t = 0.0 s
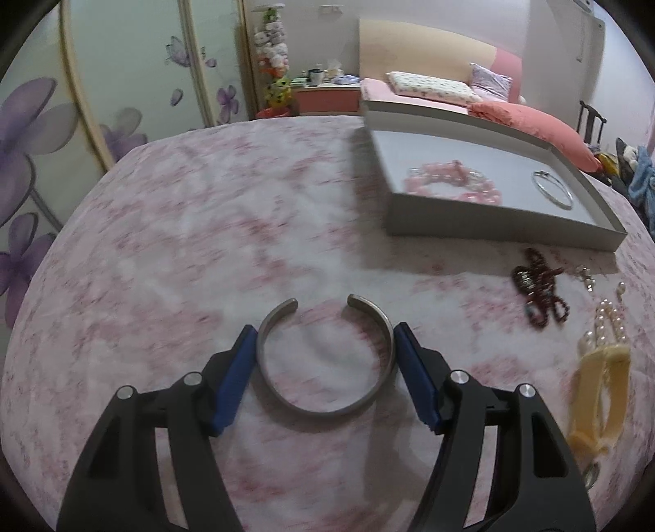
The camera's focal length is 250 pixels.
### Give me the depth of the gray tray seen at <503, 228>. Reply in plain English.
It's roughly 15.2 cm from the lens.

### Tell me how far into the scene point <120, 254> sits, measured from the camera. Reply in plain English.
Roughly 16.8 cm from the viewpoint.

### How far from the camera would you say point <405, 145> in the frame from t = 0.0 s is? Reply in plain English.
Its depth is about 25.5 cm.

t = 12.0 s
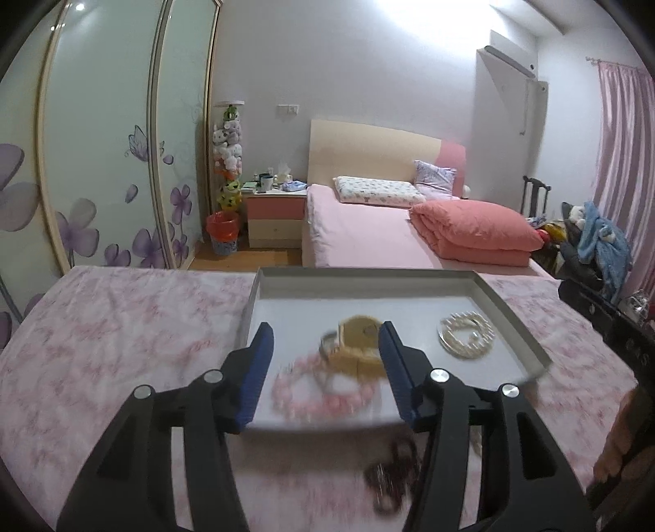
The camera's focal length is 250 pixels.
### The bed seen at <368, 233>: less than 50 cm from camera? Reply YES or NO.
NO

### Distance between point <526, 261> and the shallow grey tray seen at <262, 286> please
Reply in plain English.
Just about 153.2 cm.

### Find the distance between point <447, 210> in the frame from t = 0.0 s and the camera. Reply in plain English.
About 14.3 cm.

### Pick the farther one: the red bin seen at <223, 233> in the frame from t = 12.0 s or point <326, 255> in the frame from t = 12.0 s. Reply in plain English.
It would be the red bin seen at <223, 233> in the frame from t = 12.0 s.

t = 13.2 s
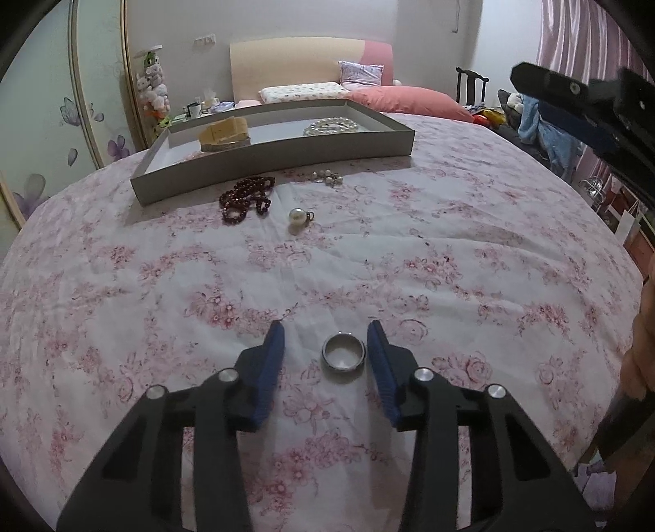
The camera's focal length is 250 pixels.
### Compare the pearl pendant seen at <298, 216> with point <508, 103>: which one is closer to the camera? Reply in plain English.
The pearl pendant seen at <298, 216> sits closer.

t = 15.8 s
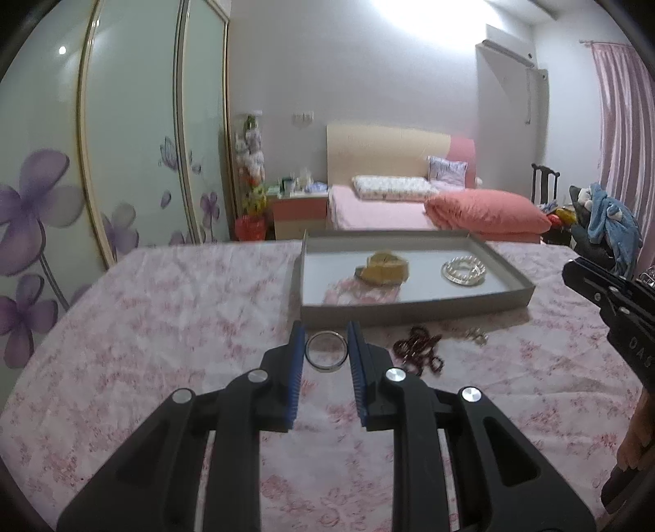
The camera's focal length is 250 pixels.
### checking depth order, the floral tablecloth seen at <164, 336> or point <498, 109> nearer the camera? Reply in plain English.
The floral tablecloth seen at <164, 336> is in front.

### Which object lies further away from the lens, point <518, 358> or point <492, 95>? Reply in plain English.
It would be point <492, 95>.

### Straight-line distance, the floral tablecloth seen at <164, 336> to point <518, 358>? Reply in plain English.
roughly 41.8 cm

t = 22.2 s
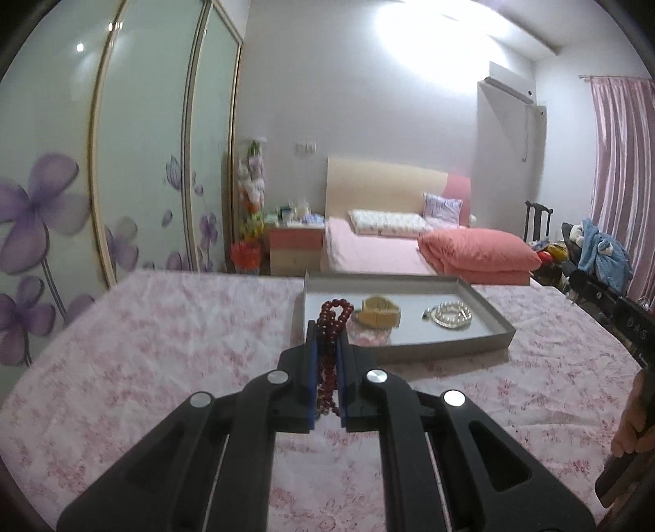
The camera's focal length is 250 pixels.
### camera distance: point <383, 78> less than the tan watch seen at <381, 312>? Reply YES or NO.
NO

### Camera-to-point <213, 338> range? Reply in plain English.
That's 32.4 cm.

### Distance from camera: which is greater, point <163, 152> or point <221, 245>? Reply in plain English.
Point <221, 245>.

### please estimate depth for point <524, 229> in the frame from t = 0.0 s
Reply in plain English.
14.9 cm or so.

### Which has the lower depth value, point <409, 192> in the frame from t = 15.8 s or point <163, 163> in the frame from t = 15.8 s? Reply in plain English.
Should be point <163, 163> in the frame from t = 15.8 s.

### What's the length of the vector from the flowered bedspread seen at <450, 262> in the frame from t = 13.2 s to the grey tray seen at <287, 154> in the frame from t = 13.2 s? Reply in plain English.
18.7 cm or so.

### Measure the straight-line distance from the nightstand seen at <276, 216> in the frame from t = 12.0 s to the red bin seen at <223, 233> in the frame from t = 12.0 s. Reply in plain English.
~43.0 cm

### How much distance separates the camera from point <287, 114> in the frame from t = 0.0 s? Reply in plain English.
164.1 cm, roughly.

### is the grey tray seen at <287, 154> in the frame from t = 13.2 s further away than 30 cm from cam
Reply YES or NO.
NO

